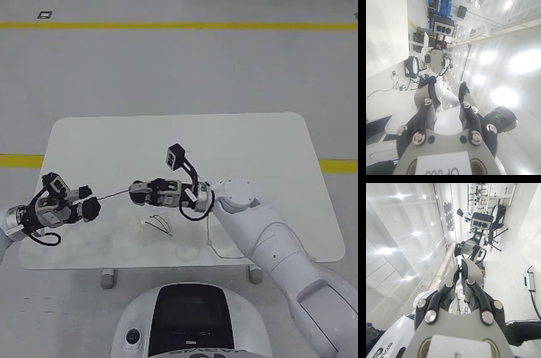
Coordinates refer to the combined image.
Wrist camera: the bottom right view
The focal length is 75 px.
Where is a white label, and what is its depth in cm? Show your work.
Pixel: (460, 347)
Opposite edges: (429, 346), (490, 346)
Size in the image = 490 - 429 = 61 px
Real size ≈ 3.6 cm
Distance from the camera = focal length · real size / size in the image = 75 · 3.6 / 61 = 4.4 cm
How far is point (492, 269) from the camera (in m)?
3.156
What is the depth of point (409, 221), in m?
3.653
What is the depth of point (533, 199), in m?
0.309
